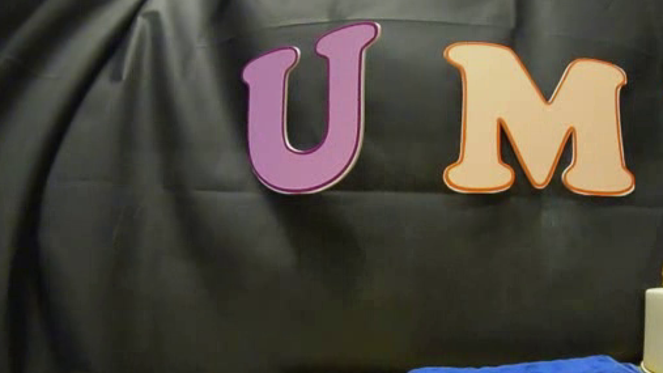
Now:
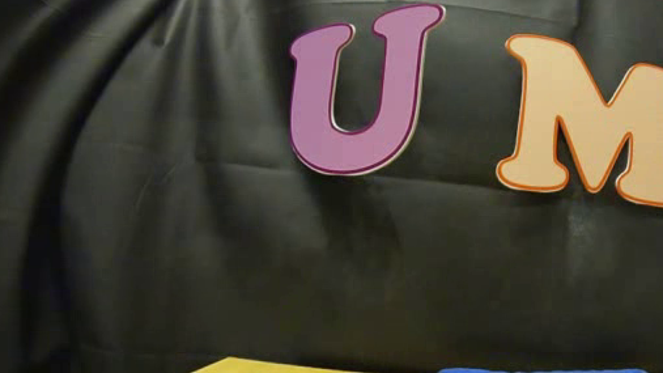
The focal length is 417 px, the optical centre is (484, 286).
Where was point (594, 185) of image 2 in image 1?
[540, 181]
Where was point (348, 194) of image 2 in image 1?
[309, 210]
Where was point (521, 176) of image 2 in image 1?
[467, 179]
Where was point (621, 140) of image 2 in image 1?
[564, 135]
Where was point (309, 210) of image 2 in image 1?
[274, 228]
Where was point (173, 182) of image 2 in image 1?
[144, 212]
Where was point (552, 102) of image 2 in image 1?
[493, 105]
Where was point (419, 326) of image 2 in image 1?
[386, 331]
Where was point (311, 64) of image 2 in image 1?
[262, 89]
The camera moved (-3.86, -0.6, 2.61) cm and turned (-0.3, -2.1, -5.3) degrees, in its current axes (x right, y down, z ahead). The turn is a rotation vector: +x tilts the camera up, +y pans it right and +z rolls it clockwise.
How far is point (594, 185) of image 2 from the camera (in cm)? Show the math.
Same point in image 1: (540, 181)
Lens distortion: too large to triangulate
Depth by eye ≈ 63.1 cm
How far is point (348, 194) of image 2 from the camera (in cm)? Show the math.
Same point in image 1: (309, 210)
Lens distortion: too large to triangulate
Depth by eye ≈ 59.9 cm
